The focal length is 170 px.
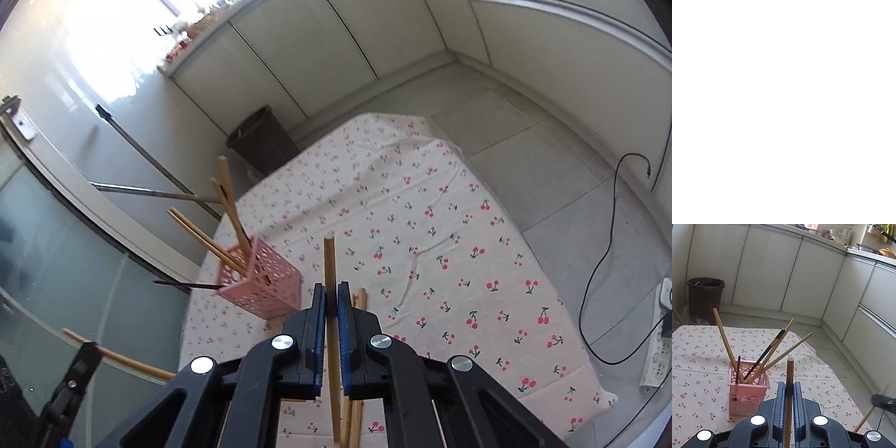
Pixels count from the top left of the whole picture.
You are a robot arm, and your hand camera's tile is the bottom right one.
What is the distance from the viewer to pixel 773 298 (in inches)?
53.20

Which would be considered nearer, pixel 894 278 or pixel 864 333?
pixel 894 278

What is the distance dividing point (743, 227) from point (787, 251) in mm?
374

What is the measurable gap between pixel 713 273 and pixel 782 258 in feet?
1.718

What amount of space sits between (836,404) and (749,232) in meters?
1.170

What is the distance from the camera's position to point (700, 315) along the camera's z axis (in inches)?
39.20

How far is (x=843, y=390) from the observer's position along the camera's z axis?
19.64 inches

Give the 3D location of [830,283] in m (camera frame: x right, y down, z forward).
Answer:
(0.391, -0.447, 1.377)

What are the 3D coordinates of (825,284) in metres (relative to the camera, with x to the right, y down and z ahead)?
(0.349, -0.434, 1.379)

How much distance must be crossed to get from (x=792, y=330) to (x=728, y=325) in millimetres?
509

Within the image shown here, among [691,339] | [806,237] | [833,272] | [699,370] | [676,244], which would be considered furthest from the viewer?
[833,272]

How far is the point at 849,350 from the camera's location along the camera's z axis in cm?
116.9

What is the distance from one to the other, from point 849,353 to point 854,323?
0.219 meters

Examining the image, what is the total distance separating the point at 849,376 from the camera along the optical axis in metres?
1.023

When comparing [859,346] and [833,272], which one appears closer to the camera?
[859,346]

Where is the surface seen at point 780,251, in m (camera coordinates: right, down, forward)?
(-0.030, -0.624, 1.161)

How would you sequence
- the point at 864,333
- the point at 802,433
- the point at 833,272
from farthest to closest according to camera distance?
the point at 833,272, the point at 864,333, the point at 802,433

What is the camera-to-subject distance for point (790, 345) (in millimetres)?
636

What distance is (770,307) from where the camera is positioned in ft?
4.570

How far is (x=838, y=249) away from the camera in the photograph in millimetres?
1226

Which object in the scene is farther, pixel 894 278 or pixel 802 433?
pixel 894 278

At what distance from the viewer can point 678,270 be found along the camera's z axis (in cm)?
90.1

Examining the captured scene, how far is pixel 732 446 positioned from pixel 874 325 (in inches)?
41.46
